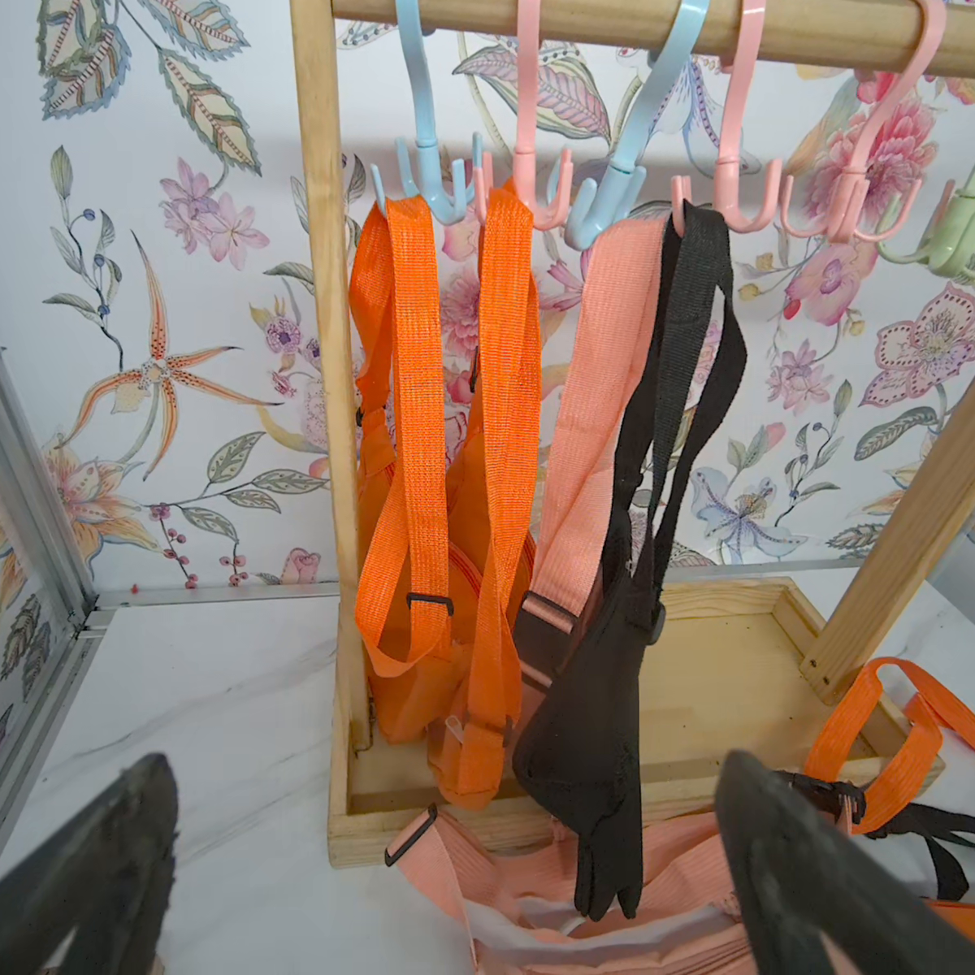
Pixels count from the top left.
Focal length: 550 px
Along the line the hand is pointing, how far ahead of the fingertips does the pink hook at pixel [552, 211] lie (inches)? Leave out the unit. 10.3
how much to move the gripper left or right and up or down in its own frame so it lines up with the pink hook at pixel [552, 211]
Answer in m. 0.055 to the right, then 0.074 up
